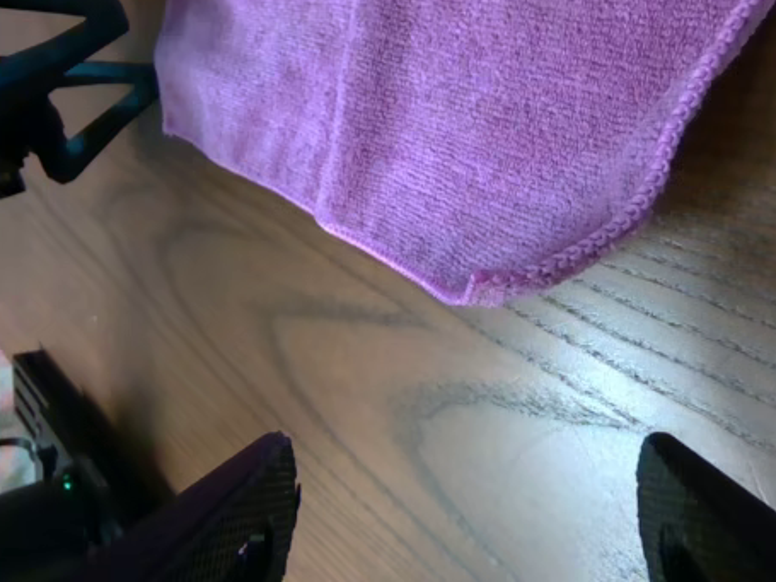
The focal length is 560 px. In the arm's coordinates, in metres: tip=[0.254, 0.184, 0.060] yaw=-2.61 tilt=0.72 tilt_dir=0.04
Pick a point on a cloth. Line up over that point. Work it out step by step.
Cloth: at (456, 104)
Where the gripper would land: (622, 377)
Error right in the image ≈ -0.058 m
Error up in the image ≈ 0.079 m
Image right, in the arm's axes = (cos(yaw), sin(yaw)) = (cos(-2.61), sin(-2.61)) = (-0.862, -0.507)
Image up, in the arm's axes = (-sin(yaw), cos(yaw)) = (0.507, -0.862)
Move = error right * image right + error up * image up = -0.058 * (-0.862, -0.507) + 0.079 * (0.507, -0.862) = (0.090, -0.039) m
Target = tip + move = (0.254, 0.184) + (0.090, -0.039) = (0.344, 0.145) m
Length of the move = sqrt(0.090^2 + (-0.039)^2) = 0.098 m
Already lined up (within 0.02 m)? 0.098 >= 0.02, so no
